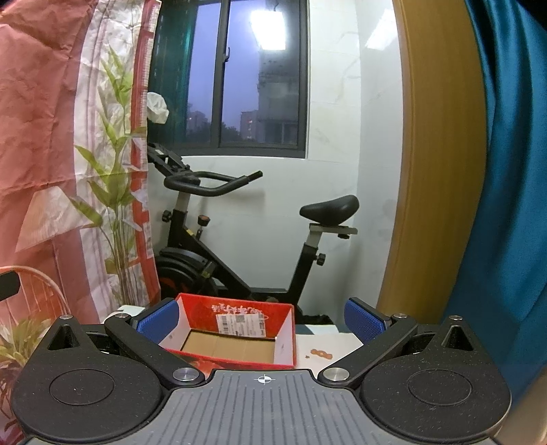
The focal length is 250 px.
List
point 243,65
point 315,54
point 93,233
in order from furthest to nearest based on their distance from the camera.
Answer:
point 243,65, point 315,54, point 93,233

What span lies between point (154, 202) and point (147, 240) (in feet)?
1.59

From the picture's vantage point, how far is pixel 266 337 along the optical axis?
67.9 centimetres

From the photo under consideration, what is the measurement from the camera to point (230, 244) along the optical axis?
4.623 ft

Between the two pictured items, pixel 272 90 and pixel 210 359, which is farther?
pixel 272 90

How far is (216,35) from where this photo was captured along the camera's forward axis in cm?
122.6

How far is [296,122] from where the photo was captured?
52.37 inches

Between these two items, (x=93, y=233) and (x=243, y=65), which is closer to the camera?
(x=93, y=233)

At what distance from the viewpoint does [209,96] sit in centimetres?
135.2

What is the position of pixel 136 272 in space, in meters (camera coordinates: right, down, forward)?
(-0.471, 0.128, 0.884)

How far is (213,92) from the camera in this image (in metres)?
1.32

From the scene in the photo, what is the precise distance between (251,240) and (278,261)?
0.18 m

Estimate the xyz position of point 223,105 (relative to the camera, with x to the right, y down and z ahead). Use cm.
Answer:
(-21.6, -77.8, 134.3)

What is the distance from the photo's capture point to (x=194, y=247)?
112.8 cm

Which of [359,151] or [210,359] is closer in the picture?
[210,359]

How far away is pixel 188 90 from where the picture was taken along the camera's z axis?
4.487 ft

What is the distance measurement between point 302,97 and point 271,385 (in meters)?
1.49

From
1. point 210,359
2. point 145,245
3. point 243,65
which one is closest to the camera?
point 210,359

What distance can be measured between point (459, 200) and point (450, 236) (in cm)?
12.1

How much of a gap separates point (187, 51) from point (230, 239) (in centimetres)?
127.9

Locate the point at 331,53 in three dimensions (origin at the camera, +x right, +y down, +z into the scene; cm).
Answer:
(37.3, -97.4, 104.8)

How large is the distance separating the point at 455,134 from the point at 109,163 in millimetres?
1077

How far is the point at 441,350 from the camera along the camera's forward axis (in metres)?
0.06
